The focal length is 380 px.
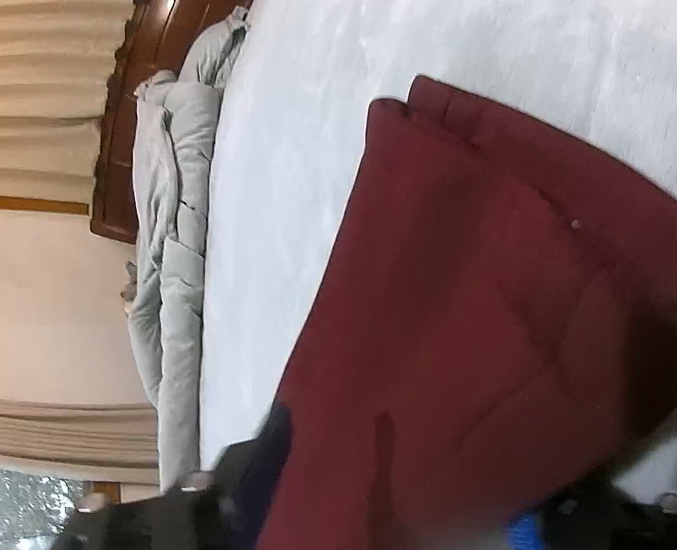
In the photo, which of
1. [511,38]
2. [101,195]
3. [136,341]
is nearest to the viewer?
[511,38]

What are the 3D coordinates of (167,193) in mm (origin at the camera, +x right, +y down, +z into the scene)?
(-512, -251, 1027)

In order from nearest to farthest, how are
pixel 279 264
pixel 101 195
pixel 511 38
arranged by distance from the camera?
1. pixel 511 38
2. pixel 279 264
3. pixel 101 195

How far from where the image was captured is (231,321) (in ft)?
1.756

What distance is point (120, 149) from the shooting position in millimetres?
1588

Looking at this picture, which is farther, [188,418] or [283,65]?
[188,418]

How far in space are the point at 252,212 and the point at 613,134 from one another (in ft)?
1.488

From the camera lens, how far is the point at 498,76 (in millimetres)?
98

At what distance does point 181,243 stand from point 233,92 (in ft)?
1.466

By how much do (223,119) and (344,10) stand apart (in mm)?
902

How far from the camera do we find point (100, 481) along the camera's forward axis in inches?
47.21

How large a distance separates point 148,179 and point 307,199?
108.2cm

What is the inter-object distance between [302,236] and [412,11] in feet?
0.545

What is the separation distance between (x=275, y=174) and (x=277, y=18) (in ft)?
1.472

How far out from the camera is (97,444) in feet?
4.191

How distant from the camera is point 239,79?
0.880 m

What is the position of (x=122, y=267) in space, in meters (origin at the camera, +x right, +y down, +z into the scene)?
(-1.273, -0.077, 1.958)

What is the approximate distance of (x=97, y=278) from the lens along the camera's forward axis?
1856 millimetres

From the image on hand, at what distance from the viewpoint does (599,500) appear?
0.180ft

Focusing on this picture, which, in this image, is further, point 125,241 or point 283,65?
point 125,241

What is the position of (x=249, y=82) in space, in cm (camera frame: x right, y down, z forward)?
(-20.5, -42.6, 73.9)

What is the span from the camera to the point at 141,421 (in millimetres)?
1452

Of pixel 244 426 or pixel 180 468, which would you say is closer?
pixel 244 426
